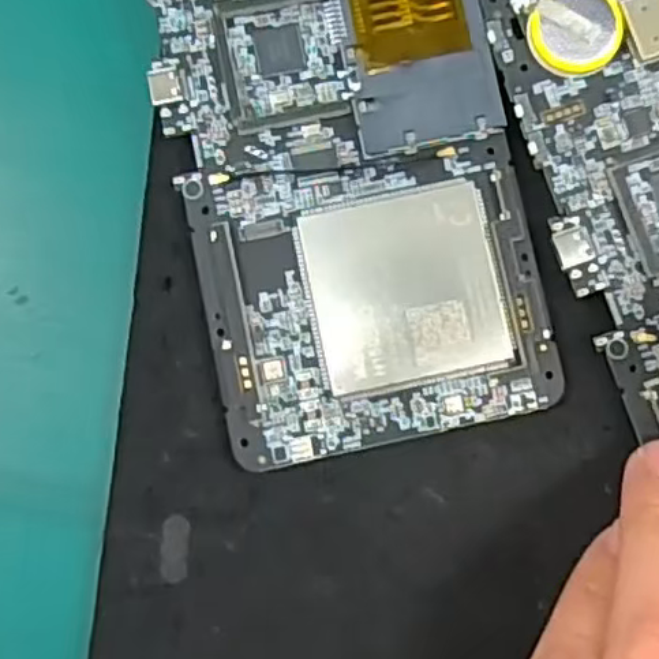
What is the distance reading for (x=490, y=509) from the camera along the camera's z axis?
18.3 centimetres

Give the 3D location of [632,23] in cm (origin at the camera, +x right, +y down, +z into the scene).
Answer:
(6.6, -6.7, 17.3)

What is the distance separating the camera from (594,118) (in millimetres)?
177

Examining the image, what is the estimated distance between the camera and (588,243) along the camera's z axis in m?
0.178

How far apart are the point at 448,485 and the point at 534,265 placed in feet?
0.170

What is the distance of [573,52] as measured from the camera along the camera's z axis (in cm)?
17.6

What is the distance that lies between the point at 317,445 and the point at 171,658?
54mm

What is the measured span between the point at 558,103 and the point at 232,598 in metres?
0.129

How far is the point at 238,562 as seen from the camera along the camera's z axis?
185 mm

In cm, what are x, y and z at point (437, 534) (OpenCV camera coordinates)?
(2.4, 4.4, 18.3)

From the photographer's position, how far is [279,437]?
0.594 feet

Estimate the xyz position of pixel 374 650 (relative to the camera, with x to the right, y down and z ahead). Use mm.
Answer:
(10, 68, 182)

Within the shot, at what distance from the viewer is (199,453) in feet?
0.611

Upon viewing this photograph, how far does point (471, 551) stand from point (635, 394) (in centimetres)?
4.9

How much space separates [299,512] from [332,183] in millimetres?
72

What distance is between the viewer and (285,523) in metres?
0.185

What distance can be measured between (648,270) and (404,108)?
64mm

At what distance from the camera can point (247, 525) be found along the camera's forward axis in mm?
185
